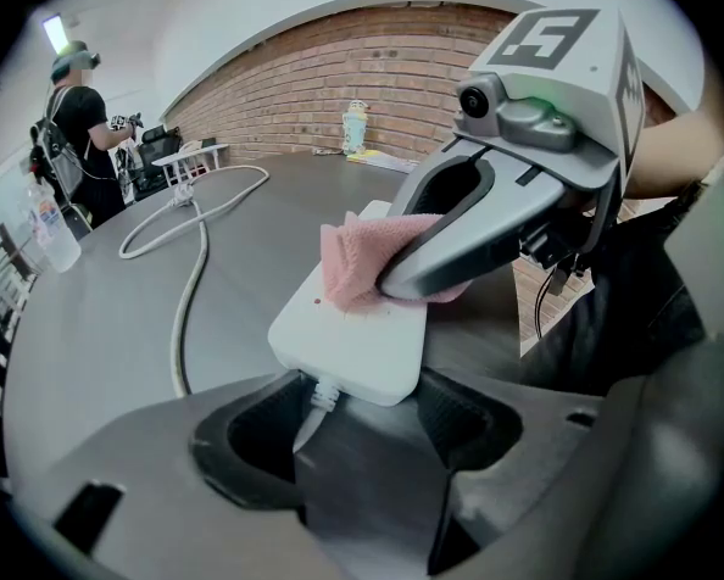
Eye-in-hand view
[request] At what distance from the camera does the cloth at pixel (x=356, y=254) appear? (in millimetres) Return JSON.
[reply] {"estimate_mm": 99}
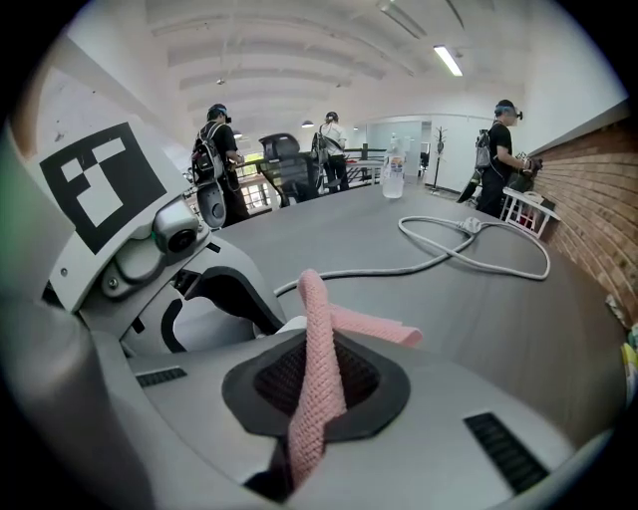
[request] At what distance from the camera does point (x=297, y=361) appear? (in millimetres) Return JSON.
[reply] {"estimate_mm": 74}
